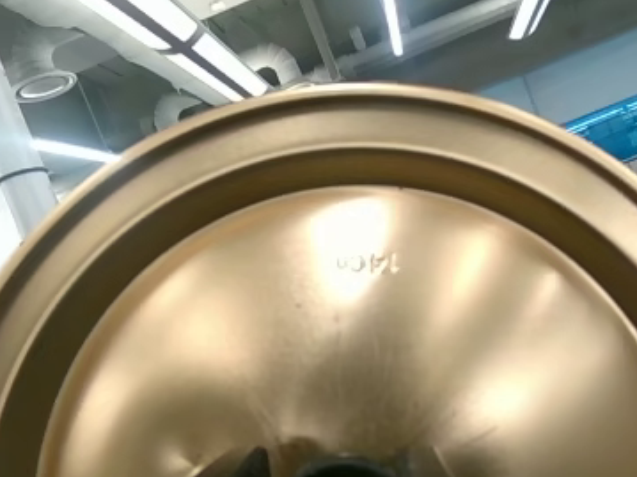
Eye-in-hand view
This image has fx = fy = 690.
> Could you tell me how far apart the lid located at [359, 320] and the point at [511, 162] really are? Use a full sentence.
Between the lid located at [359, 320] and the point at [511, 162], the distance is 0.04 m.
> Could you tell me how far apart the point at [338, 57] and the point at [215, 57] really are? Use a full sentence.
Between the point at [338, 57] and the point at [215, 57], the distance is 2.26 m.
> Could you tell me how far apart the point at [591, 27] and the point at [366, 135] really are? Use a full sentence.
Between the point at [591, 27] and the point at [366, 135], the distance is 5.54 m.
